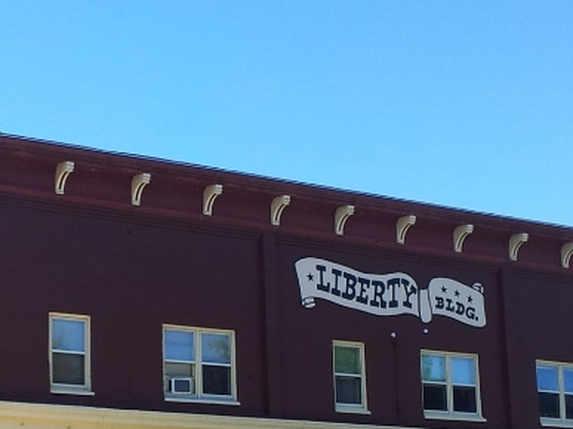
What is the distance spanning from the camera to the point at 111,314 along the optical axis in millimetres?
27764

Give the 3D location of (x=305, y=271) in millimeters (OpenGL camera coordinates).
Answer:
(441, -1318, -31063)

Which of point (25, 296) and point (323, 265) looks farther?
point (323, 265)

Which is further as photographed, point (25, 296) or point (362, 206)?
point (362, 206)

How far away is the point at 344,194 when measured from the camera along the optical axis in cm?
3129

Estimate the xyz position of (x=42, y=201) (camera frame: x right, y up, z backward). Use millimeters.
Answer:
(-4983, 265, -27155)

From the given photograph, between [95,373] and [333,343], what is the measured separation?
649cm

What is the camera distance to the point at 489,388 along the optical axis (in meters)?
33.8

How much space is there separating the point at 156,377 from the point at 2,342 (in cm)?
360

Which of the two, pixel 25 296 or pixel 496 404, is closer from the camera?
pixel 25 296

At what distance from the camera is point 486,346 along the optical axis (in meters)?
34.0

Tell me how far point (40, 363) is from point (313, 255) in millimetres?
7596

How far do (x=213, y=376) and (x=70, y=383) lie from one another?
11.8 feet

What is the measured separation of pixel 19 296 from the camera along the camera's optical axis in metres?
26.6

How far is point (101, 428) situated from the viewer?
26.7 meters

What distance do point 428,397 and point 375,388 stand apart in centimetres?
179

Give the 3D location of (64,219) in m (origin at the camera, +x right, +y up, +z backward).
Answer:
(-4.58, -0.10, -27.45)

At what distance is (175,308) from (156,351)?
110cm

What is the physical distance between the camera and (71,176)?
90.3 ft

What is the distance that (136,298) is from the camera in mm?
28210

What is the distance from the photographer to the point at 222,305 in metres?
29.5
